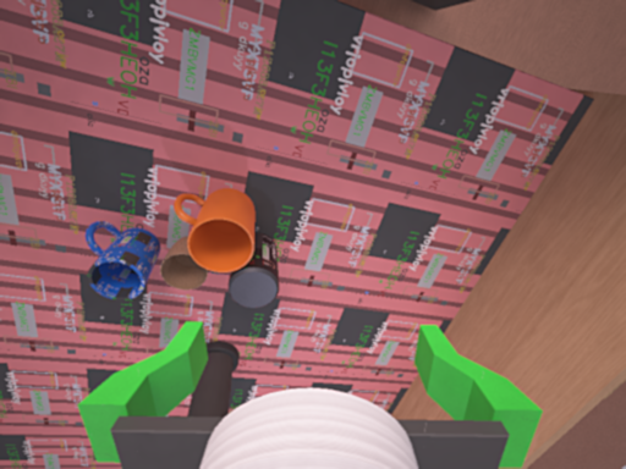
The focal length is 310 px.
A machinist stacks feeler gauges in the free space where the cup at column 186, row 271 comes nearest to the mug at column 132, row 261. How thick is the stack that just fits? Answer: 1.3 cm
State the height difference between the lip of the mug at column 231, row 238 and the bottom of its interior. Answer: 10.3 cm
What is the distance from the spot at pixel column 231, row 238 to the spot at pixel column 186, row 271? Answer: 10.1 cm
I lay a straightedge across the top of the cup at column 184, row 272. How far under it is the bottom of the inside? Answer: 5.5 cm
